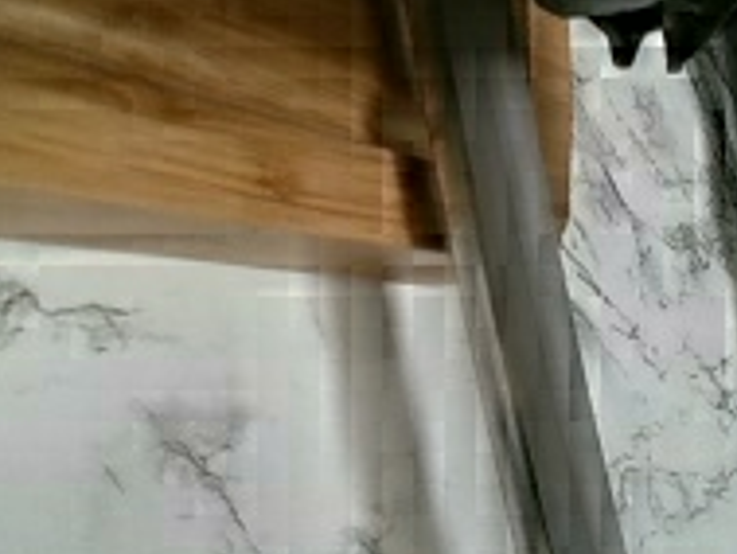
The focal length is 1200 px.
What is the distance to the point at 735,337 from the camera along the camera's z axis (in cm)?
32.5

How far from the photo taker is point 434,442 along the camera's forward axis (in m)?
0.21

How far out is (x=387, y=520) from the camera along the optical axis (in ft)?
0.63

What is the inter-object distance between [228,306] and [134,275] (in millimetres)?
17

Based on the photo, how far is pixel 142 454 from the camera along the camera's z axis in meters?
0.16

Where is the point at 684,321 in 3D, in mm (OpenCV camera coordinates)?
(80, 11, 299)

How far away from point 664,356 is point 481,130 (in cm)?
13.8

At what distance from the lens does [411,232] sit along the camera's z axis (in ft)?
0.58

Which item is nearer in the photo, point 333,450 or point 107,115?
point 107,115

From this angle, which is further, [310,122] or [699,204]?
[699,204]

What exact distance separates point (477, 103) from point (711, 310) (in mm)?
168

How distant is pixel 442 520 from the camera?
20.5 centimetres

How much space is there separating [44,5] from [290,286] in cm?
6.5

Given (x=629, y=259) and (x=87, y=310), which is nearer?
(x=87, y=310)

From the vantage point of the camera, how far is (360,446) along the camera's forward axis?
0.19 meters

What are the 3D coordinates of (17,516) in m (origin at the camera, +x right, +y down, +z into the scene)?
(-0.040, 0.027, 0.141)

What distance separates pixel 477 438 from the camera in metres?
0.22

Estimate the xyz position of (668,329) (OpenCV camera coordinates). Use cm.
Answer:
(7.4, 1.3, 29.1)

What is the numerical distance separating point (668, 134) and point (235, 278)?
0.17 m

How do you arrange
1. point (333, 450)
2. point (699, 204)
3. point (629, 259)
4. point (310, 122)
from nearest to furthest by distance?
point (310, 122), point (333, 450), point (629, 259), point (699, 204)

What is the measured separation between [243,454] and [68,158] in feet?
0.19

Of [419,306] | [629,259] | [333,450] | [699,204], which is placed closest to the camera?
[333,450]

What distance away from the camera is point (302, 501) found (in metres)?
0.18
